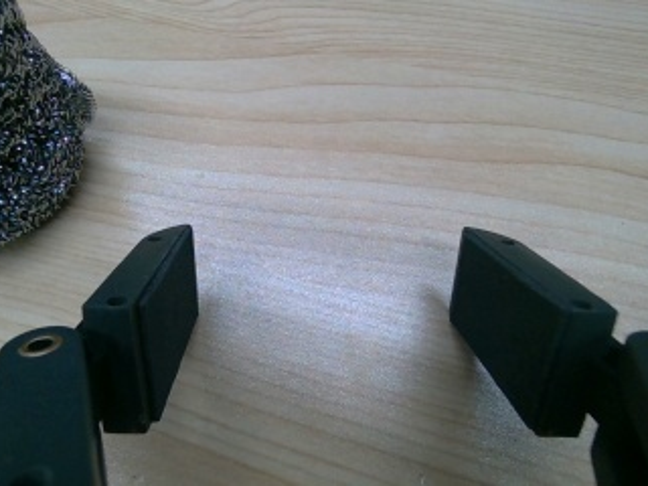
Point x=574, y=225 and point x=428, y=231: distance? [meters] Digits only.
0.041
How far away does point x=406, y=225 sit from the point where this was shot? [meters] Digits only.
0.123
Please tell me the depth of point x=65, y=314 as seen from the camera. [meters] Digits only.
0.103
